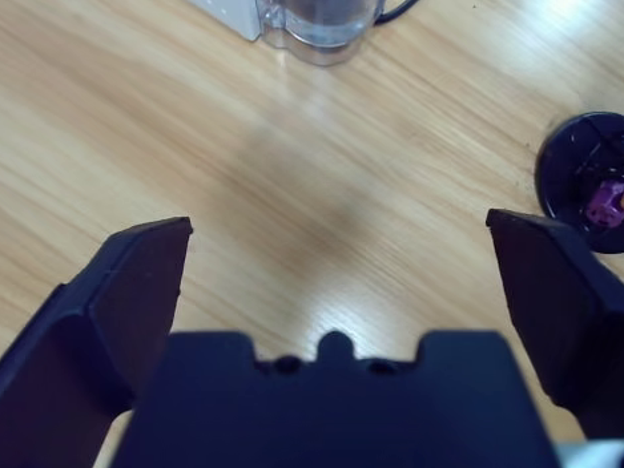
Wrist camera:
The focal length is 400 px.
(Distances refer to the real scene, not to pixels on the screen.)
est. distance pixel <327, 198> to pixel <48, 64>: 22.2 cm
lens-to-pixel <502, 184> distance: 29.6 cm
lens-to-pixel <300, 72> distance: 29.9 cm
pixel <264, 210> depth (from camera): 28.8 cm
camera-to-pixel <526, 132> distance: 30.1 cm
pixel <264, 210> distance from pixel <502, 184>: 18.2 cm
